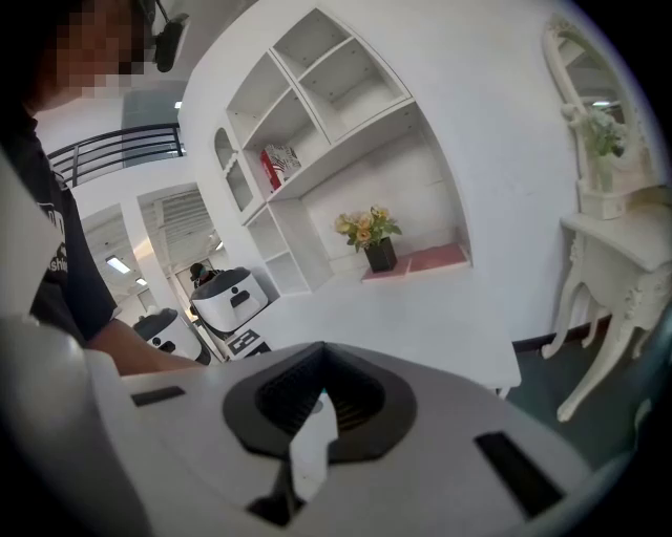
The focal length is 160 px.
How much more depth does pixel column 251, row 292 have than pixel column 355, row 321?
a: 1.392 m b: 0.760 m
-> b
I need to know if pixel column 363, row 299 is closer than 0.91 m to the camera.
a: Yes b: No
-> a
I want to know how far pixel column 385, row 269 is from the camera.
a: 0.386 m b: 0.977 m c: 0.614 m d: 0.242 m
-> c
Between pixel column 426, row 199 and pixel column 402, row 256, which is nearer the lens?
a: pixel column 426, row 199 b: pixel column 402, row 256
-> a
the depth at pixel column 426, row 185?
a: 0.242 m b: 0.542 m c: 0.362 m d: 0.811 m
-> b
